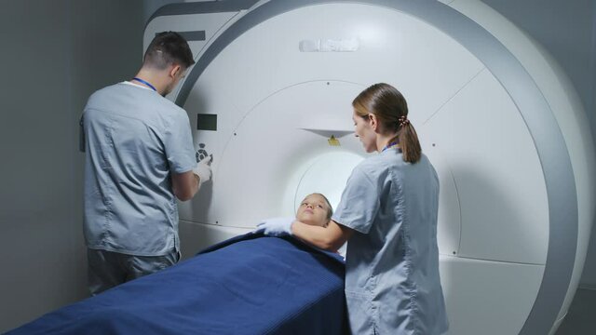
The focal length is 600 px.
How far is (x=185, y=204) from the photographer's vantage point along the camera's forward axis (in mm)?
2188

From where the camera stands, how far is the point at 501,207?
1.67 metres

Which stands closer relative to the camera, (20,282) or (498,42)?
(498,42)

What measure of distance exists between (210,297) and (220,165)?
85cm

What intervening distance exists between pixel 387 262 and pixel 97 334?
0.66 meters

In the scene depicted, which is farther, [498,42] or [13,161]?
[13,161]

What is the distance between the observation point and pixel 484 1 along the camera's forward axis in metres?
2.21

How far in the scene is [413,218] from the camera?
1.39 m

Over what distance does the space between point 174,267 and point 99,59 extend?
136cm

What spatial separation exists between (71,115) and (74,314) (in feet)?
4.61

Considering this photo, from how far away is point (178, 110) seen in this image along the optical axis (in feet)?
5.72

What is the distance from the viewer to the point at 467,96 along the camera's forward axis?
5.55 ft

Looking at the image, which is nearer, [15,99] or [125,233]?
[125,233]

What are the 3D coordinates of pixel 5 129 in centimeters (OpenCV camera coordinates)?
(-100, -13, 206)

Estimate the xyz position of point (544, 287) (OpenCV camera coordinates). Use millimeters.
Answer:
(679, 330, 1660)

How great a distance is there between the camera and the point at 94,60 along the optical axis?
248 cm

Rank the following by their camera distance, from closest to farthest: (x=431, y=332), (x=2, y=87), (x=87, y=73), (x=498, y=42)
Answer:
(x=431, y=332) → (x=498, y=42) → (x=2, y=87) → (x=87, y=73)

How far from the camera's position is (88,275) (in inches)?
70.7

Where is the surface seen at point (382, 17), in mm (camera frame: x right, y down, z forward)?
(252, -450, 1799)

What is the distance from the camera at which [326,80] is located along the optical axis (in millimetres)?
1865

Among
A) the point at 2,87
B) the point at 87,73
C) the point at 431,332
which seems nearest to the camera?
the point at 431,332

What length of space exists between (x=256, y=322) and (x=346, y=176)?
40.5 inches

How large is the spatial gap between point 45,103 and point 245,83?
2.59 feet
